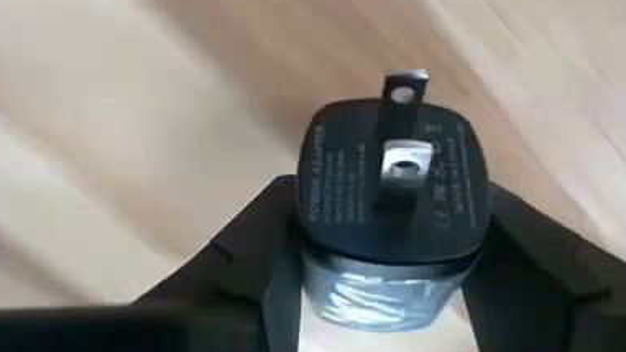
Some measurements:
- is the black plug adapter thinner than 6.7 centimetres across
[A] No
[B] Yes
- B
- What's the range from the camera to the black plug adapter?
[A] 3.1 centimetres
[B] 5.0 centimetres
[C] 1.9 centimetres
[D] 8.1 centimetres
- D
